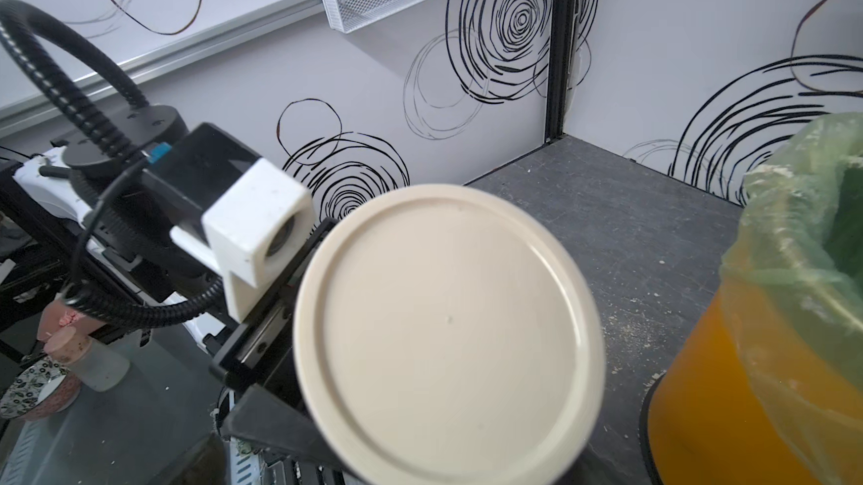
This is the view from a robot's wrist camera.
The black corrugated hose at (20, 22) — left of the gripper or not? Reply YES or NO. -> YES
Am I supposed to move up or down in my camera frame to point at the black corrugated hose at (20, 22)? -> up
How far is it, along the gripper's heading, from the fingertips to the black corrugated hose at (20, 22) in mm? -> about 64 millimetres
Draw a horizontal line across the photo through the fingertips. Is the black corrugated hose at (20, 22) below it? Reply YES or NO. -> NO
